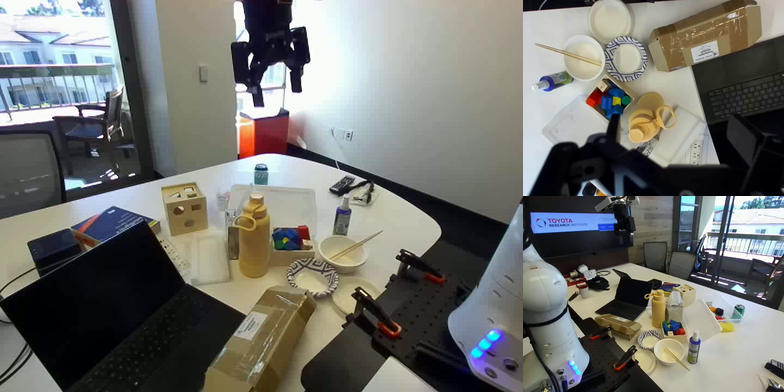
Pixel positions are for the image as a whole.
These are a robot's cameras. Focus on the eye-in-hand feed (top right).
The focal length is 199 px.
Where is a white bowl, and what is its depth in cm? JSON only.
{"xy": [582, 67], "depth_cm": 72.9}
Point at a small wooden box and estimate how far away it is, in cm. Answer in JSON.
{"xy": [626, 87], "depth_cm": 72.1}
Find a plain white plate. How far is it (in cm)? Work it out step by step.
Pixel: (609, 20)
Endpoints: (589, 27), (628, 11)
Size in the image = sqrt((628 - 589)^2 + (27 - 11)^2) = 42 px
Actual size ≈ 14.7 cm
Distance = focal length * actual size / size in the image = 199 * 14.7 / 42 = 69.6 cm
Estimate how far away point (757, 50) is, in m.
0.637
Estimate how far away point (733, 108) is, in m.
0.697
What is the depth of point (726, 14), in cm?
54.3
